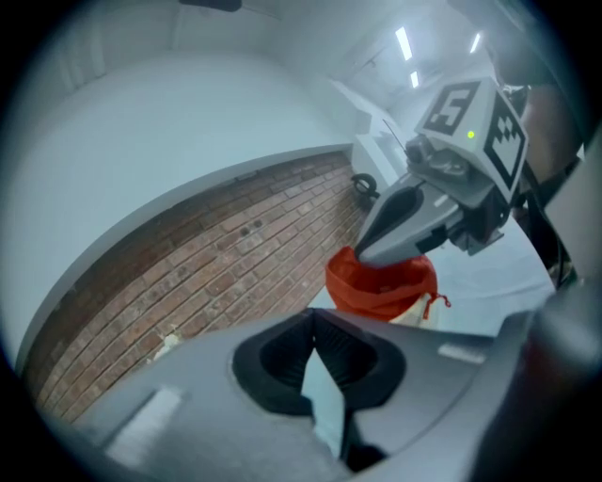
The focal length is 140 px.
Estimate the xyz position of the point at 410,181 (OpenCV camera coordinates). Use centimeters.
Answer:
(11.4, -6.3, 12.7)

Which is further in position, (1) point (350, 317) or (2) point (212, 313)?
(2) point (212, 313)

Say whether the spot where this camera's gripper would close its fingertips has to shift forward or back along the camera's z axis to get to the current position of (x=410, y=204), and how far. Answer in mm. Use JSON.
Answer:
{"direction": "forward", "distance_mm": 23}

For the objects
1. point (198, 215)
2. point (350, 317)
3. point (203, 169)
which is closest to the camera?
point (350, 317)

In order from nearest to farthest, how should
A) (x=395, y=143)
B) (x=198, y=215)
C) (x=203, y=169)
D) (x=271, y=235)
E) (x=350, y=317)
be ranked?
(x=350, y=317)
(x=203, y=169)
(x=198, y=215)
(x=271, y=235)
(x=395, y=143)

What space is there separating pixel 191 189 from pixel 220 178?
0.395 feet

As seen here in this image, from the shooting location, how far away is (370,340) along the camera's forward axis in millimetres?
59

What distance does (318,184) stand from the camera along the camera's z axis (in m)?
0.87

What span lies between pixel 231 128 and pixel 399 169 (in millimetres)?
2284

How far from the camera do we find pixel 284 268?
0.62 metres

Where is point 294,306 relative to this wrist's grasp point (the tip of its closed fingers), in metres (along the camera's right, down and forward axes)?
(-0.056, 0.249, 0.488)

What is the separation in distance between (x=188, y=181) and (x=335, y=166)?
38.51 inches

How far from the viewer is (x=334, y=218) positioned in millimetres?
865

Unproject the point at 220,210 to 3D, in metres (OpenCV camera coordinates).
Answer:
(-0.350, -0.118, 0.527)

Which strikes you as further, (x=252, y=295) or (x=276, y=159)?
(x=276, y=159)

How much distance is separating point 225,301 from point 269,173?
2.068 feet

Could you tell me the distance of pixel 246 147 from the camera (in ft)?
1.66

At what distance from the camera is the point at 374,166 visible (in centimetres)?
104.5

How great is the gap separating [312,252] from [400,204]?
590mm

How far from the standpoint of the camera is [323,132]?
839 millimetres

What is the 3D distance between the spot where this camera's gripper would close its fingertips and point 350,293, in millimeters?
78

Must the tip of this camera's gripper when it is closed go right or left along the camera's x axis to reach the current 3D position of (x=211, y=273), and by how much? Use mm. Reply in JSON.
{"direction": "left", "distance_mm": 356}

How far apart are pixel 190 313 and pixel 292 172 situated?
826mm

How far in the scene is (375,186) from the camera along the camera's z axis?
765 millimetres

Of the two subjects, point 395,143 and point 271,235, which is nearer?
point 271,235

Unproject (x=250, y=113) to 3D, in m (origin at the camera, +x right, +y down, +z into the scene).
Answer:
(-0.280, -0.642, 0.554)

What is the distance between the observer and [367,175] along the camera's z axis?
763 millimetres
